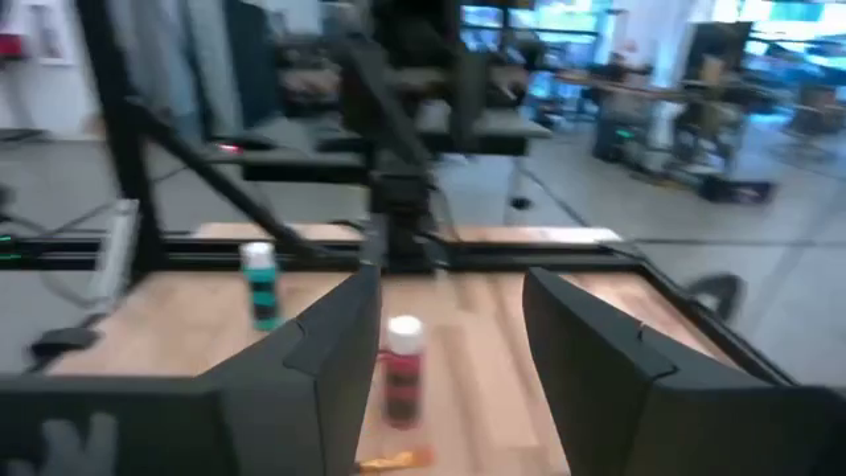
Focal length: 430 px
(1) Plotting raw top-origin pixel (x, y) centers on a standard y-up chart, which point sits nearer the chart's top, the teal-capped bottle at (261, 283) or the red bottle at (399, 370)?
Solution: the red bottle
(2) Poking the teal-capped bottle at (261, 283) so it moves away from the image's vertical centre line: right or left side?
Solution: right
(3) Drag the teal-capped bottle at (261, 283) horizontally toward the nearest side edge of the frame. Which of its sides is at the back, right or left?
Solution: right
